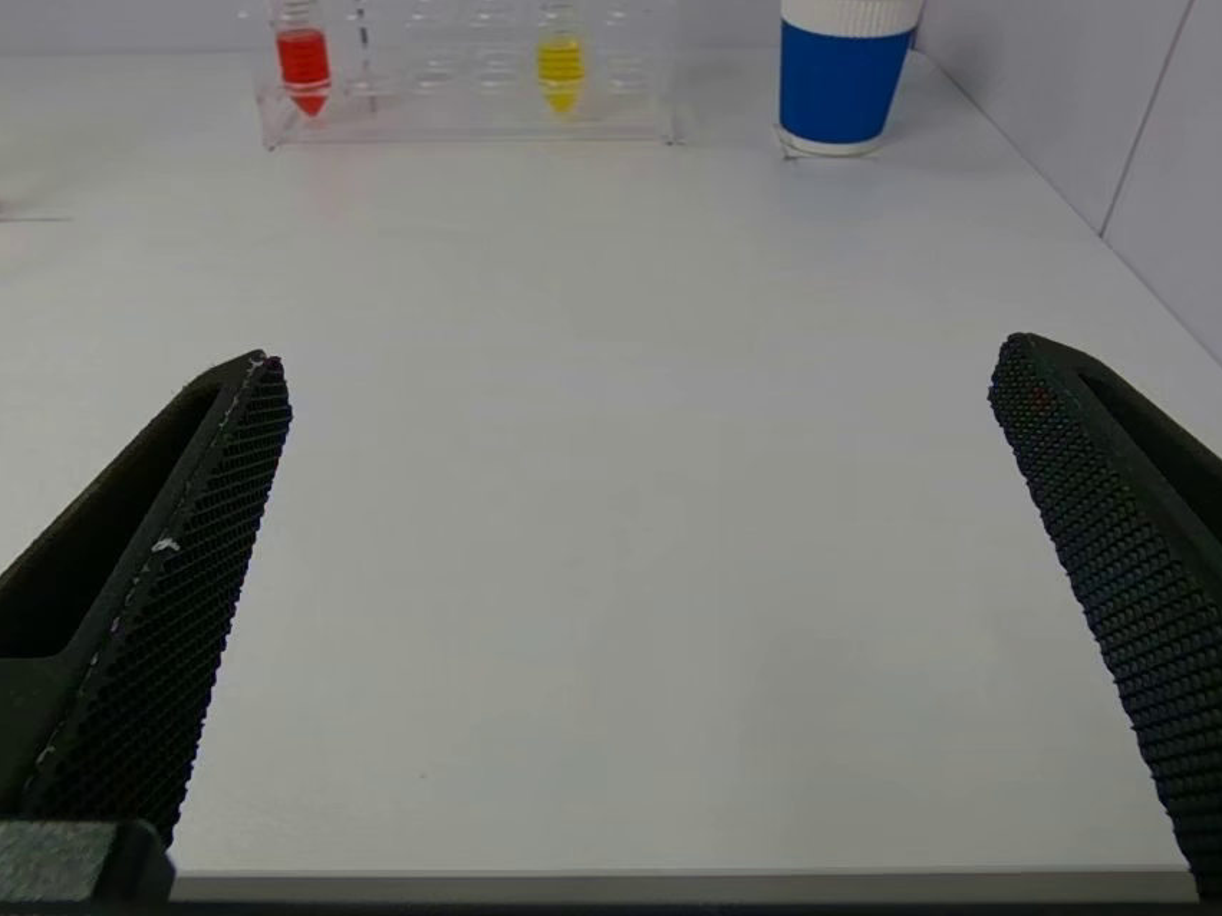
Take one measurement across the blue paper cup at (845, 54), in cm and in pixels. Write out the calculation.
Physical span ≈ 6.2 cm
Edge pixels: (781, 53), (903, 55)
Apparent span = √((903 - 781)² + (55 - 53)²) = 122 px
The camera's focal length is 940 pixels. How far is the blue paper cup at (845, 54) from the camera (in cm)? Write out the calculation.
Depth = focal length · physical span / apparent span = 940 · 6.2 / 122 = 47.8 cm
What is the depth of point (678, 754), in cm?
23.2
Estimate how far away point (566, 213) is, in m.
0.465
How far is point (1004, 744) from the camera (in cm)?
23.3
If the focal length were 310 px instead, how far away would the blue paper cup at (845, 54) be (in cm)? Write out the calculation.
Depth = focal length · physical span / apparent span = 310 · 6.2 / 122 = 15.8 cm
